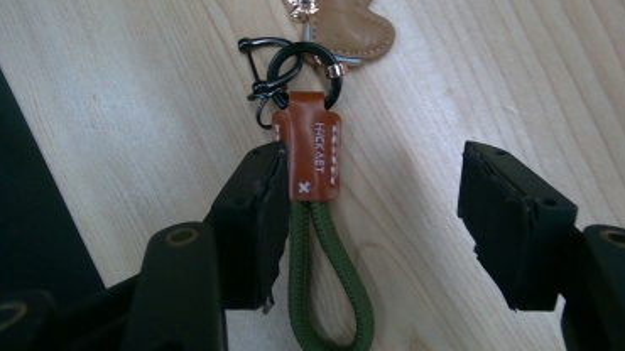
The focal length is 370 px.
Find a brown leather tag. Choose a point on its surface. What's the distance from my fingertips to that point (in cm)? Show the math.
Where the fingertips would meet: pixel (373, 169), depth ≈ 11.2 cm
Brown leather tag: pixel (306, 125), depth ≈ 13.1 cm
Forward = object depth - fingertip depth = 13.1 - 11.2 = 1.9 cm
Right of the fingertips ≈ -2.2 cm
Down from the fingertips ≈ -1.5 cm
Total distance = sqrt(forward^2 + right^2 + down^2) = sqrt(1.9^2 + (-2.2)^2 + (-1.5)^2) = 3.3 cm
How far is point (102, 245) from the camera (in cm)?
14.4
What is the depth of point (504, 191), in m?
0.08
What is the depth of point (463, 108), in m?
0.14
